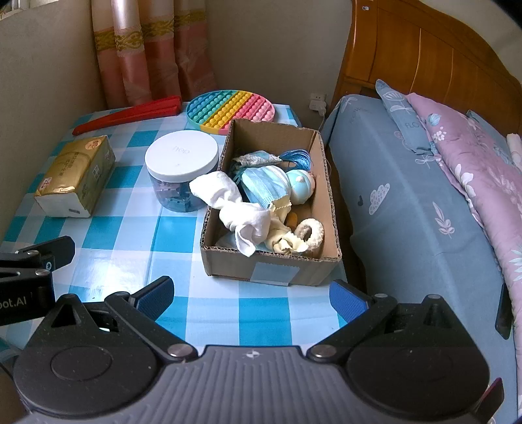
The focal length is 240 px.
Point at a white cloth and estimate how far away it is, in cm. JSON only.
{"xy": [247, 219], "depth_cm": 21.7}
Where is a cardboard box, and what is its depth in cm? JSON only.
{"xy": [69, 189], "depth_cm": 25.2}
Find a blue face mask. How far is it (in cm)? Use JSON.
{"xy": [265, 184], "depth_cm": 28.2}
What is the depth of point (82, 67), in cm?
42.2
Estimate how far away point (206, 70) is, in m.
0.899
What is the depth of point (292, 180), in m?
0.301
